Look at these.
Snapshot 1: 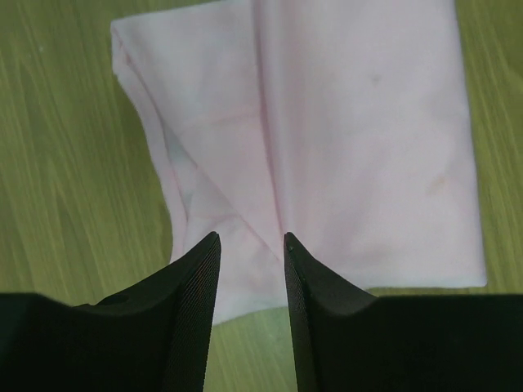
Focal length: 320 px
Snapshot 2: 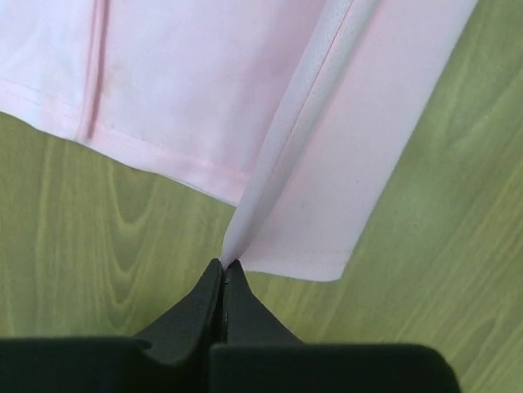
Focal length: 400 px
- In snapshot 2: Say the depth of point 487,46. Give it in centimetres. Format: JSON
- {"estimate_cm": 17.3}
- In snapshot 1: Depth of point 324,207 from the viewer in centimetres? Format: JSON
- {"estimate_cm": 23.7}
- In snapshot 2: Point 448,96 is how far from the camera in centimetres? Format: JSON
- {"estimate_cm": 18.2}
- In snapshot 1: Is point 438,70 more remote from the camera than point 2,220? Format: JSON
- {"estimate": false}
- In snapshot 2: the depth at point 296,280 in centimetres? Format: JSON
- {"estimate_cm": 23.2}
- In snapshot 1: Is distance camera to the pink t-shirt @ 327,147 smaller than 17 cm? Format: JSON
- {"estimate": false}
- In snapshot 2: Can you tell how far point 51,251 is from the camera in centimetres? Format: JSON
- {"estimate_cm": 25.1}
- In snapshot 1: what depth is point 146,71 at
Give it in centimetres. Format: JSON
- {"estimate_cm": 25.5}
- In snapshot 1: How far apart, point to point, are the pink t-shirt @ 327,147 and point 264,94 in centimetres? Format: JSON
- {"estimate_cm": 6.9}
